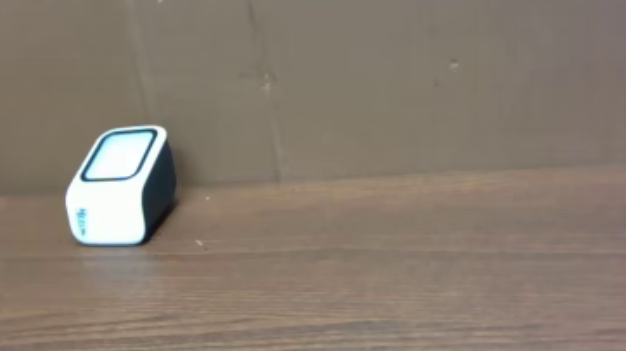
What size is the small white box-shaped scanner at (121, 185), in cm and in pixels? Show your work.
Physical span: about 11.3 cm
Opposite edges: (70, 185), (175, 185)
Apparent span = 175 - 70 = 105 px
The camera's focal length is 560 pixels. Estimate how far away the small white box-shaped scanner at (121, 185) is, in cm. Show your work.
Depth = focal length * physical span / apparent span = 560 * 11.3 / 105 = 60.3 cm
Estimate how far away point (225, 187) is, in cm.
67.4
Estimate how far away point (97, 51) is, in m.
0.664
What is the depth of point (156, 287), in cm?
49.5
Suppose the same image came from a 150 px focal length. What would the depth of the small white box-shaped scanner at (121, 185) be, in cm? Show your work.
Depth = focal length * physical span / apparent span = 150 * 11.3 / 105 = 16.1 cm
